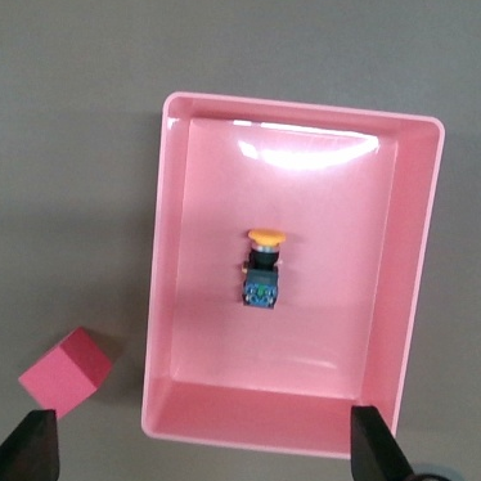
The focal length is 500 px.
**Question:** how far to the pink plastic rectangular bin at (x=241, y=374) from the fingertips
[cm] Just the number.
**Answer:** 41.2

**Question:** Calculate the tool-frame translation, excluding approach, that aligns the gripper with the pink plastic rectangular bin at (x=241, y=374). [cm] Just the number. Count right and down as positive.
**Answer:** (1.9, 14.4)

